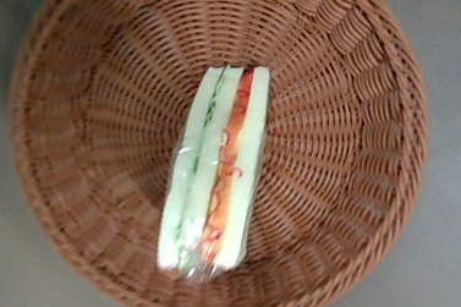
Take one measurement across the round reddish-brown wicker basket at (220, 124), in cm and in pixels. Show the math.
Real size ≈ 28.5 cm
Edges: (12, 124), (424, 124)
Apparent size = 424 - 12 = 412 px
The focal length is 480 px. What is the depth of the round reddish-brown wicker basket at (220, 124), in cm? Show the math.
Depth = focal length × real size / apparent size = 480 × 28.5 / 412 = 33.2 cm
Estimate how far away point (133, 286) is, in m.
0.36
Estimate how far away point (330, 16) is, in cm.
33.0
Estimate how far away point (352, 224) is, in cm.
35.5
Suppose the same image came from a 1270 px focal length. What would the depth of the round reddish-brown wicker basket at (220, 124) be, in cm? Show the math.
Depth = focal length × real size / apparent size = 1270 × 28.5 / 412 = 87.9 cm
